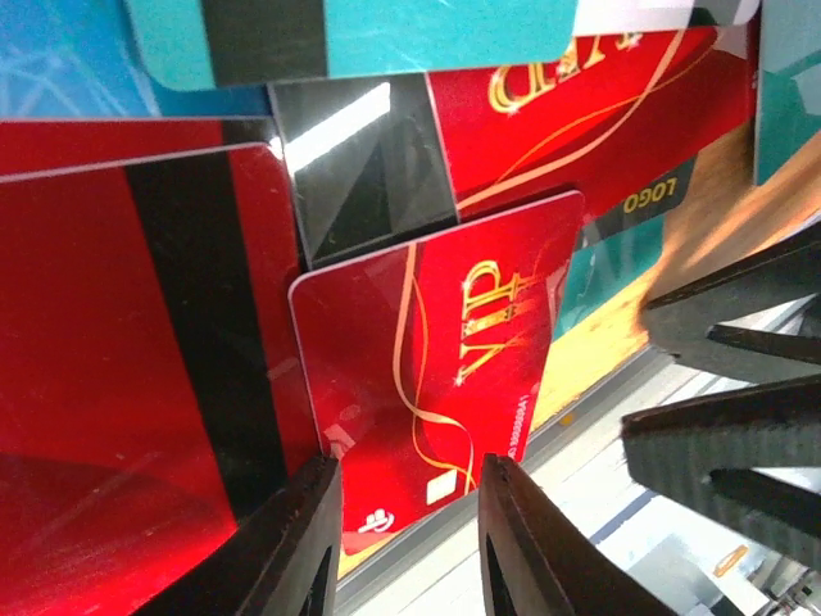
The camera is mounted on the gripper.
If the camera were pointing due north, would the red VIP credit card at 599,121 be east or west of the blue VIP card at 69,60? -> east
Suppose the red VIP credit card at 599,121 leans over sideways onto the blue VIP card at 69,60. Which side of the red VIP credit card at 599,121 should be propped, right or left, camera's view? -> left
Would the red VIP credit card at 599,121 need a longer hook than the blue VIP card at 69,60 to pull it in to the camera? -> yes
